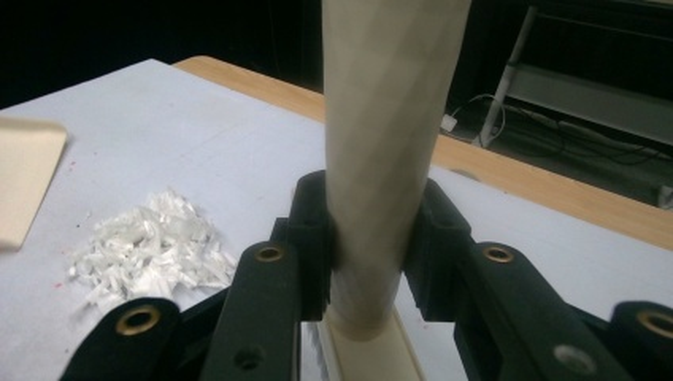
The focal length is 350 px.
**Question:** How far from the spot at pixel (x=429, y=264) is the spot at pixel (x=183, y=192)? (in cm) Answer in JSON.
**Answer:** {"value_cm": 31.4}

**Question:** Is the camera more than 100 cm away from the spot at pixel (x=454, y=100)? Answer in JSON.
**Answer:** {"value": true}

**Question:** Quick check: how far is the spot at pixel (x=540, y=291) from the spot at pixel (x=427, y=205)? (in cm) Answer in JSON.
**Answer:** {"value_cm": 3.2}

**Question:** depth of the spot at pixel (x=540, y=291)
(in cm) Answer in JSON.
**Answer:** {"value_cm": 6.1}

**Question:** What distance is the spot at pixel (x=129, y=219) from the camera at? (in cm) Answer in JSON.
**Answer:** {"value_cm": 30.9}

**Question:** In this picture, how far from the camera is the spot at pixel (x=183, y=192)? (in cm) Answer in JSON.
**Answer:** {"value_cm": 34.1}

